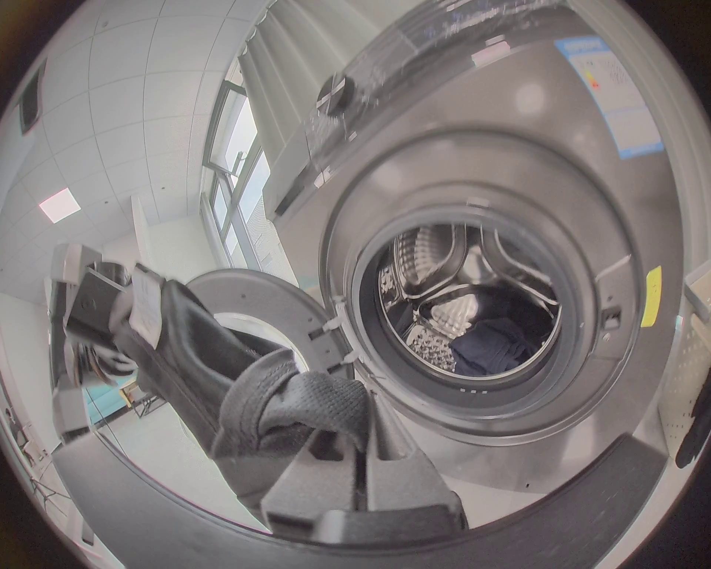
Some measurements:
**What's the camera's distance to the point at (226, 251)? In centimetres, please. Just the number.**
309.2

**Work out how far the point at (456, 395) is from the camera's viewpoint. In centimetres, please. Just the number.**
28.7

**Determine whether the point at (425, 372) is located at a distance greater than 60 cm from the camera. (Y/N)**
N

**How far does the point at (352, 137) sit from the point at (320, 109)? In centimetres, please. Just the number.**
6.1

